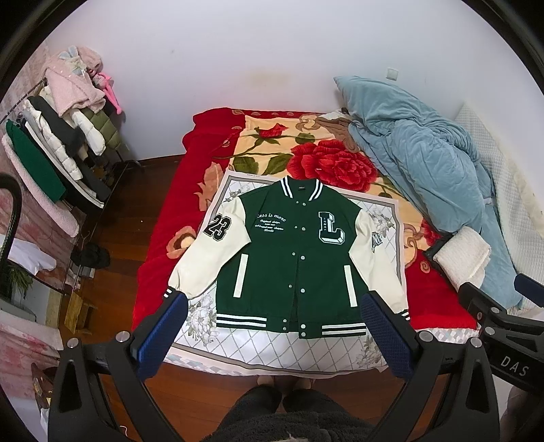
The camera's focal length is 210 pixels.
The white floral cloth at (272, 346) nearer to the lens than the point at (119, 302)? Return a boolean. If something is missing from the image, reply "N/A". true
Point to the red rose blanket, then give the depth in metres. If something is missing from the image, reply "N/A". (326, 159), 0.990 m
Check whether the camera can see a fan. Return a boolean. false
Estimate the distance from the camera to the crumpled blue quilt. [metres]
If something is missing from the image, reply "N/A". 0.724 m
Do you have the green varsity jacket in sight? Return a boolean. true
How far away from the viewer does the point at (275, 196) sit in metres? 0.868 m
